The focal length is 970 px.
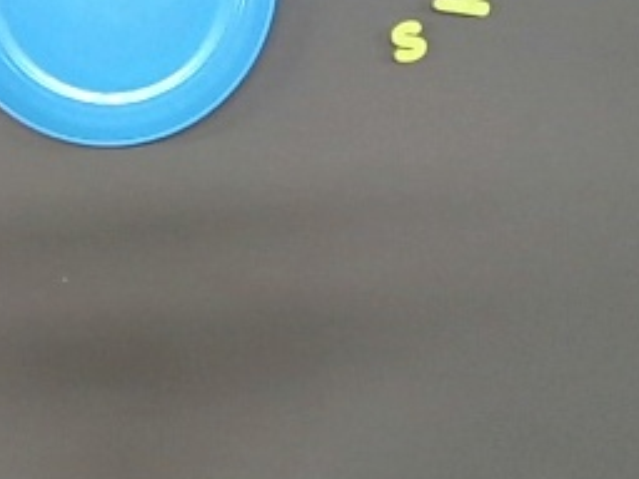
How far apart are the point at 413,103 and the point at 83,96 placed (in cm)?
20.3

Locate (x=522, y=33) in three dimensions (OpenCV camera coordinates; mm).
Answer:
(121, -125, 611)

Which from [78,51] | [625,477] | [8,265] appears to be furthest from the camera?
[625,477]

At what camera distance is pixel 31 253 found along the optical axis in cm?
60.0

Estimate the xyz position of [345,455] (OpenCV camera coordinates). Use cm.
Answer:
(1.5, 14.4, 67.3)

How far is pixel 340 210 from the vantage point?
62.5cm

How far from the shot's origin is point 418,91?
61.1 cm

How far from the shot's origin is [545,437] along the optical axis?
692mm

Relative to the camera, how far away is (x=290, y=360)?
648 millimetres

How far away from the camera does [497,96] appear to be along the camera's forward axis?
620 mm

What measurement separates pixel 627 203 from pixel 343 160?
0.182 metres

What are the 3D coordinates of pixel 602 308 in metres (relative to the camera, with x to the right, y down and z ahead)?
(0.178, 0.043, 0.671)

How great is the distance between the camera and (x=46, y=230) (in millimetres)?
598

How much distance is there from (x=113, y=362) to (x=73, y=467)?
81 millimetres

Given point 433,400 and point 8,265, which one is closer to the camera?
point 8,265

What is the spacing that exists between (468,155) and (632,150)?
0.102 metres

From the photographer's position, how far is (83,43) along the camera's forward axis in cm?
56.2

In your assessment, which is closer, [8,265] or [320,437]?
[8,265]

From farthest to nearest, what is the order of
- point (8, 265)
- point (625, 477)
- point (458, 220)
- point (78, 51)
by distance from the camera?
point (625, 477)
point (458, 220)
point (8, 265)
point (78, 51)

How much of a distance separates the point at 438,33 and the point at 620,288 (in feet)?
0.677

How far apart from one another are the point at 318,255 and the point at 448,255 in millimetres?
83

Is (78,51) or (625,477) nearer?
(78,51)

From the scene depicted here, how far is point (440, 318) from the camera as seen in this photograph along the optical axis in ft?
2.151
